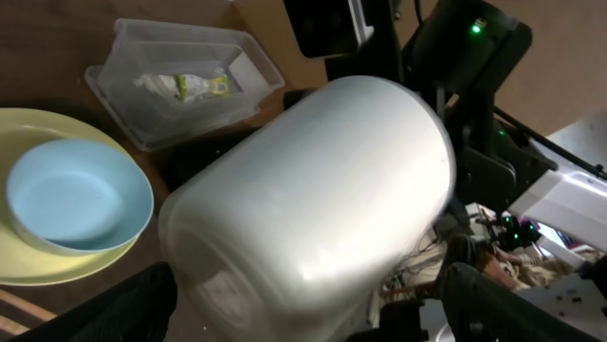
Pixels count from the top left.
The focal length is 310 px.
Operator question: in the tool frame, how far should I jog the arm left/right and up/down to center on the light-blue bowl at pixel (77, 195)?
Left 24.2 centimetres and down 9.3 centimetres.
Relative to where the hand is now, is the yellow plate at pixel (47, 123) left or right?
Left.
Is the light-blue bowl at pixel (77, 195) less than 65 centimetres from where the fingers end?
Yes.
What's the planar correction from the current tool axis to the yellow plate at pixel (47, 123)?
Left 27.6 centimetres and down 2.6 centimetres.
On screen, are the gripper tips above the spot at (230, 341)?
Yes.
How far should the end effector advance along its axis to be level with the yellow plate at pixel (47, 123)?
About 24.4 centimetres.
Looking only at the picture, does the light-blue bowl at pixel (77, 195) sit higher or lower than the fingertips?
Higher.
